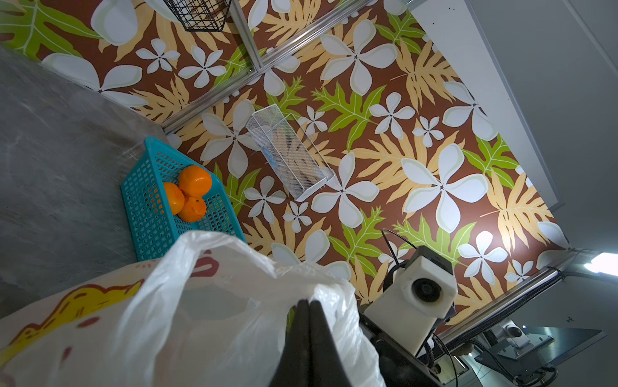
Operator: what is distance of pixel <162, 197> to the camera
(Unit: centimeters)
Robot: 35.6 centimeters
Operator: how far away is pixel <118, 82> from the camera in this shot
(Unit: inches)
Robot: 21.7 inches
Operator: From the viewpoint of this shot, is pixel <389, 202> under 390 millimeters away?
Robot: no
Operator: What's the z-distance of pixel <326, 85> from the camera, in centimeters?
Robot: 76.1 centimeters
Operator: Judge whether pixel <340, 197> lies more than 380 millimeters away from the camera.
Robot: yes
